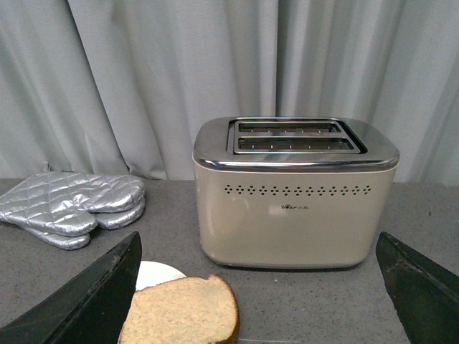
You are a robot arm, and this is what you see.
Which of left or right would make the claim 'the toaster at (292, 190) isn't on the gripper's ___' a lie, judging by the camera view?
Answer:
right
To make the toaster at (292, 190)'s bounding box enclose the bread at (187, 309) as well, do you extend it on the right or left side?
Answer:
left
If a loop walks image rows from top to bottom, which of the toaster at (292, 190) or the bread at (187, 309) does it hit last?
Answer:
the bread
